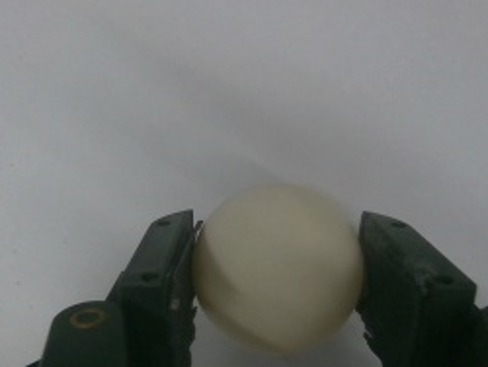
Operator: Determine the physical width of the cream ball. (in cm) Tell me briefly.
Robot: About 3.6 cm.
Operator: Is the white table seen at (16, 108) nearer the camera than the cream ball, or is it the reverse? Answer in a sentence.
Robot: I'd say the cream ball.
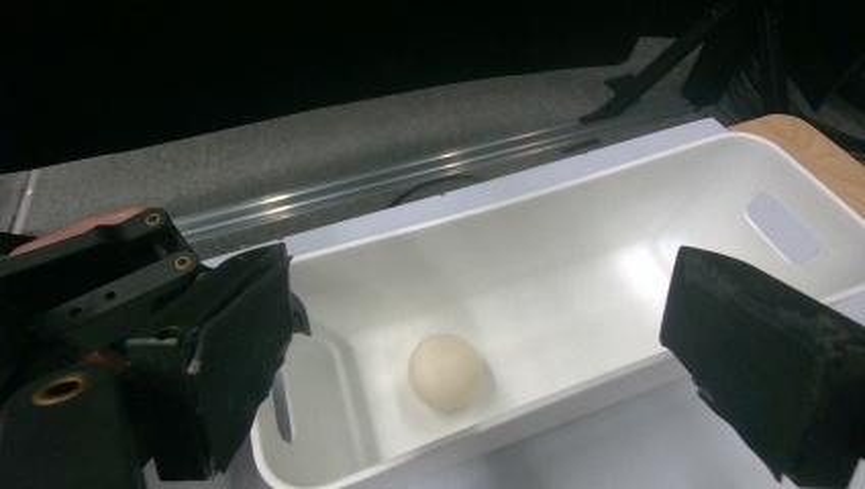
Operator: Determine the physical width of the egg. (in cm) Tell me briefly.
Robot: About 4.4 cm.
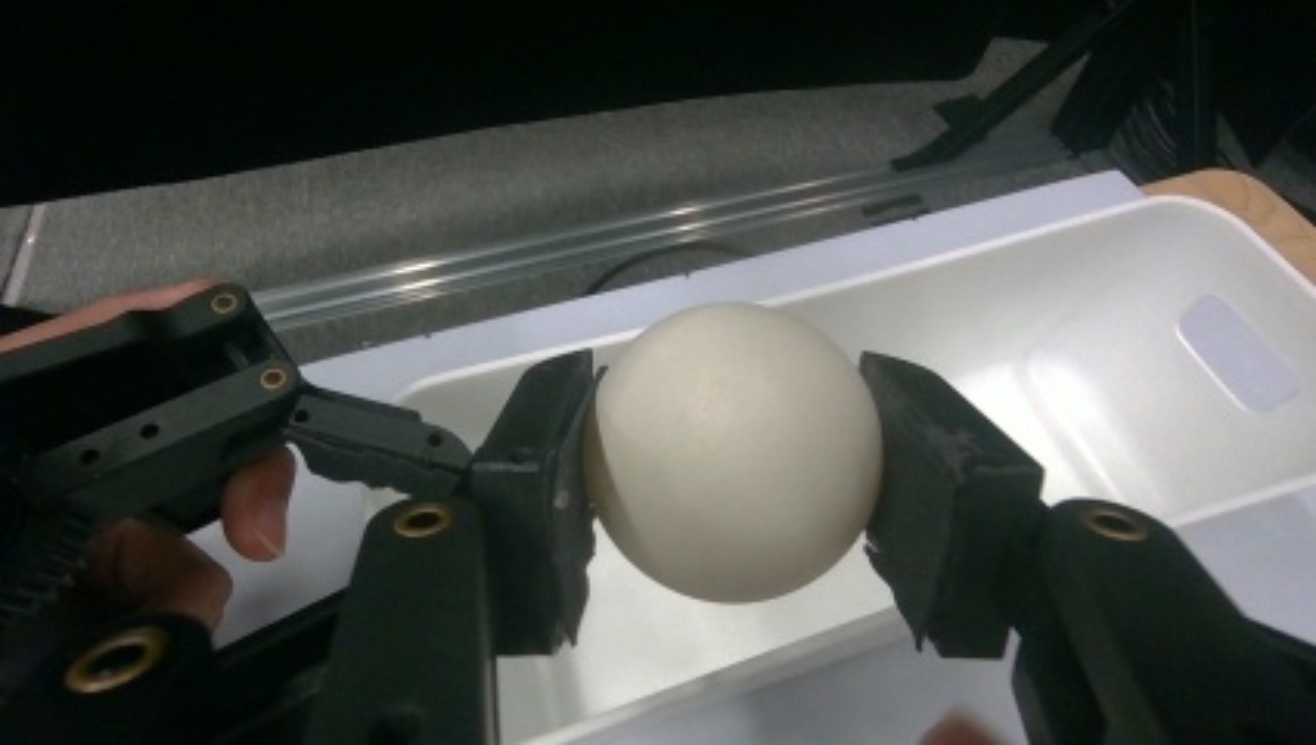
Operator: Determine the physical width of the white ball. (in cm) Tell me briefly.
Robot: About 3.6 cm.
